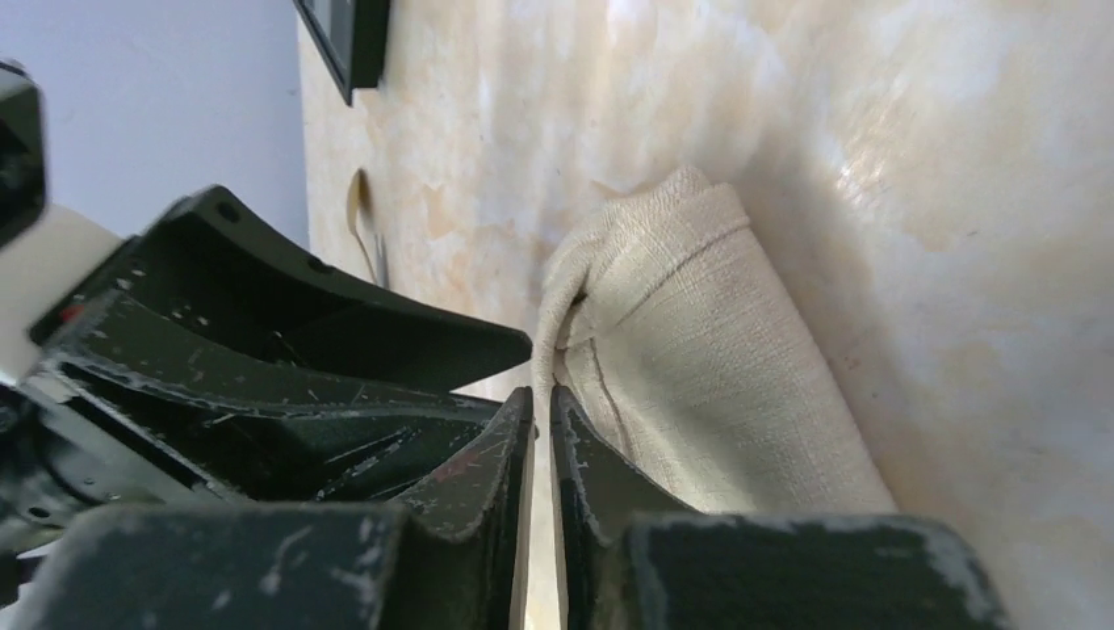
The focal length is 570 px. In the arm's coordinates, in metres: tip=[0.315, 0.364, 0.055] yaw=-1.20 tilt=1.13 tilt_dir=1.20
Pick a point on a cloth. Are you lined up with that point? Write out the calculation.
Cloth: at (674, 340)
Spot straight below the gripper: (610, 382)
Error right in the image ≈ 0.025 m
Error up in the image ≈ 0.018 m
Image right, in the arm's axes = (cos(yaw), sin(yaw)) = (cos(-1.20), sin(-1.20)) = (0.362, -0.932)
Image up, in the arm's axes = (-sin(yaw), cos(yaw)) = (0.932, 0.362)
Move = error right · image right + error up · image up = 0.025 · (0.362, -0.932) + 0.018 · (0.932, 0.362) = (0.026, -0.017) m
Target = tip + move = (0.315, 0.364) + (0.026, -0.017) = (0.341, 0.347) m
Distance to move = √(0.026² + (-0.017)²) = 0.031 m
Lined up (within 0.02 m)? 0.031 ≥ 0.02, so no
